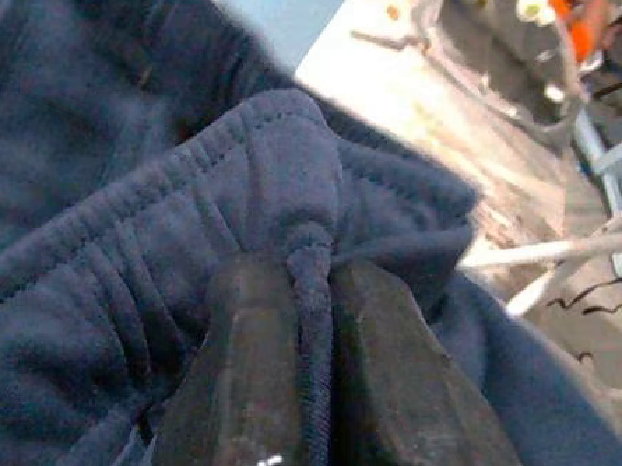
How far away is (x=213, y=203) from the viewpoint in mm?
102

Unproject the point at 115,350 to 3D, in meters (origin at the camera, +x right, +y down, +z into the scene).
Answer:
(-0.033, 0.020, 0.094)

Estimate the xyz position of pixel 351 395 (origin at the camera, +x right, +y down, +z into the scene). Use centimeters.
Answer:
(0.5, 1.9, 6.6)

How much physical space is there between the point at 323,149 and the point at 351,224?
0.050 ft

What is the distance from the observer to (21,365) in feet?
0.27

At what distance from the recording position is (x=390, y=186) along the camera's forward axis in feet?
0.38

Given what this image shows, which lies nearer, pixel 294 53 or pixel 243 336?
pixel 243 336

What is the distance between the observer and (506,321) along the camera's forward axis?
0.12 m

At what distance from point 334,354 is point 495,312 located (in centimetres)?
6.3

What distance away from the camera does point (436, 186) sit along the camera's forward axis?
0.12m

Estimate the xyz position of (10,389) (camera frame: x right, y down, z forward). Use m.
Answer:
(-0.045, 0.024, 0.082)

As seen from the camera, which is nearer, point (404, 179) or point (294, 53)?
point (404, 179)

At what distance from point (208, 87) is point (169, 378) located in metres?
0.07

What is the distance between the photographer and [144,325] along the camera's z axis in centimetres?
9.7

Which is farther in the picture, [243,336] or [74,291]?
[74,291]

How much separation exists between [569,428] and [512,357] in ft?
0.06

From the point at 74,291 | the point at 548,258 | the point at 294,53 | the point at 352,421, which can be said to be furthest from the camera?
the point at 548,258

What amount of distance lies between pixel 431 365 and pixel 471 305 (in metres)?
0.06

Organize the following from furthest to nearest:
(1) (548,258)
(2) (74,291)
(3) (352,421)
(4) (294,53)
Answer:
(1) (548,258), (4) (294,53), (2) (74,291), (3) (352,421)

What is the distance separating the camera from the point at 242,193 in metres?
0.10

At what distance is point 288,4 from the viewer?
330mm

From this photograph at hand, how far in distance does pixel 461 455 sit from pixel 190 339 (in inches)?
2.14

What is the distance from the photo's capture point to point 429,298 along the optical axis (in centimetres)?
11.7
